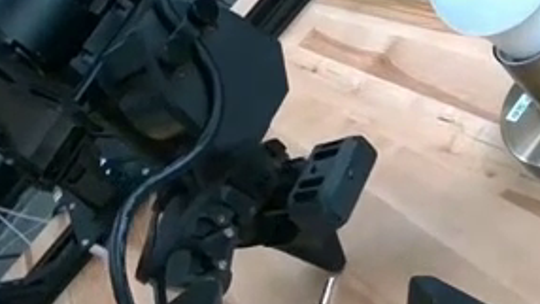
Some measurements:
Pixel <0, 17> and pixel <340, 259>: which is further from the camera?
pixel <340, 259>

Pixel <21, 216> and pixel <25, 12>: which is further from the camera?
pixel <21, 216>

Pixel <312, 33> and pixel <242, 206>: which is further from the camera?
pixel <312, 33>

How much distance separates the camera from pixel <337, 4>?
679 mm

